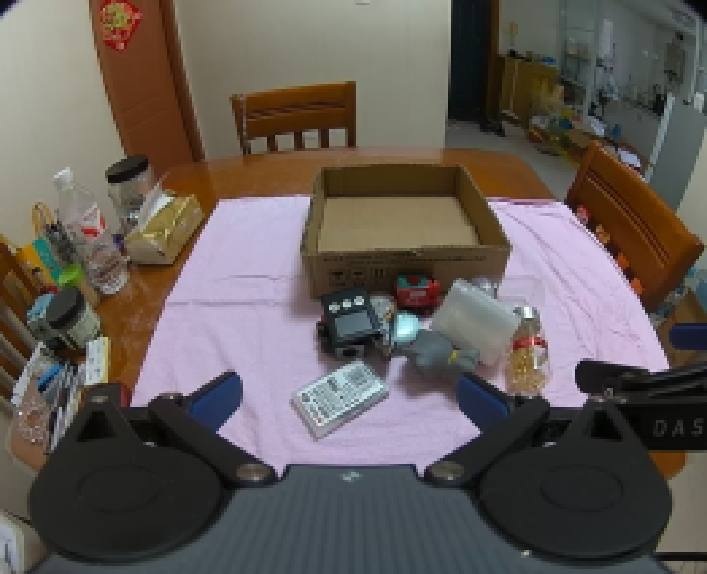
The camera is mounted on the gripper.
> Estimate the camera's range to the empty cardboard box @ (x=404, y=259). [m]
0.374 metres
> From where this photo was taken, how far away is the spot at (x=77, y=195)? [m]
0.346 metres
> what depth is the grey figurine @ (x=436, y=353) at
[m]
0.317 metres
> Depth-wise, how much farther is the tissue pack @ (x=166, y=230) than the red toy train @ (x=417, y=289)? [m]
0.106 metres
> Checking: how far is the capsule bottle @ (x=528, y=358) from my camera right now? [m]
0.307 metres
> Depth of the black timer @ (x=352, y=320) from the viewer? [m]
0.349 metres
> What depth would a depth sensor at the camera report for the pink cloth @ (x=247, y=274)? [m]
0.463 metres
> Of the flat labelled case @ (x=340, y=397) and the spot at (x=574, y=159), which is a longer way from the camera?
the spot at (x=574, y=159)
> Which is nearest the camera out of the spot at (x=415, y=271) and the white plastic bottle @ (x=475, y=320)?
the white plastic bottle @ (x=475, y=320)
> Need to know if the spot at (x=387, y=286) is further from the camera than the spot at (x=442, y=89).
no
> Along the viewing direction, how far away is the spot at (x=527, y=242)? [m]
0.491 metres
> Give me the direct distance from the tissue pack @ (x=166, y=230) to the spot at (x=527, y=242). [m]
0.601 metres
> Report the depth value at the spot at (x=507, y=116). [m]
3.145 metres
